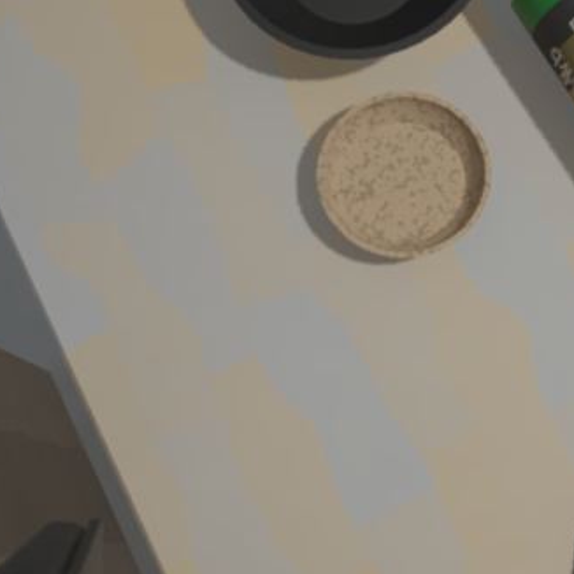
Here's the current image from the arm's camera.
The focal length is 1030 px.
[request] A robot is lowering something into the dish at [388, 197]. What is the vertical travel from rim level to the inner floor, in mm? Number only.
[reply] 10
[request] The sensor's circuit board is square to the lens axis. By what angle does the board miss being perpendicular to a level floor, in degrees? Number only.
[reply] 77
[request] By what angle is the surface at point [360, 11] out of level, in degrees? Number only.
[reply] 0
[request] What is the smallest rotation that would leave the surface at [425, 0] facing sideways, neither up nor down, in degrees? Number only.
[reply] 46
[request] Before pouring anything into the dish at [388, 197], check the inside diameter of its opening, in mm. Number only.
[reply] 62
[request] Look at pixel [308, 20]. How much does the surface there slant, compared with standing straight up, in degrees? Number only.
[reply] 47
